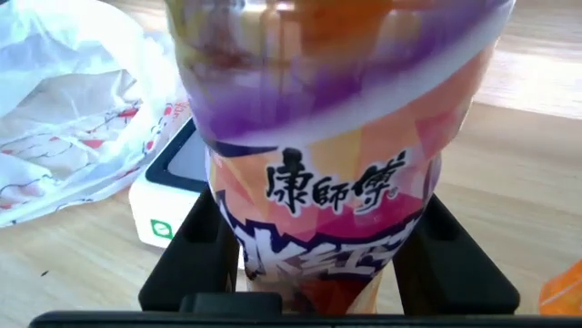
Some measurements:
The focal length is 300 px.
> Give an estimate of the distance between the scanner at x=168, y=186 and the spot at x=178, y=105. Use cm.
17.8 centimeters
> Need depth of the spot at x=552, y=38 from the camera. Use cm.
37.0 centimeters
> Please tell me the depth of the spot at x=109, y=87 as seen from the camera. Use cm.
45.3 centimeters
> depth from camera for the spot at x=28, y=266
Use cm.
22.4 centimeters
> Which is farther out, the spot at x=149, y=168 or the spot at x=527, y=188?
The spot at x=527, y=188
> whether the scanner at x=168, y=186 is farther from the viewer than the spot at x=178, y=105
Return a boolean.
False
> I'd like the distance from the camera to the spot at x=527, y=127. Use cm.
39.0 centimeters
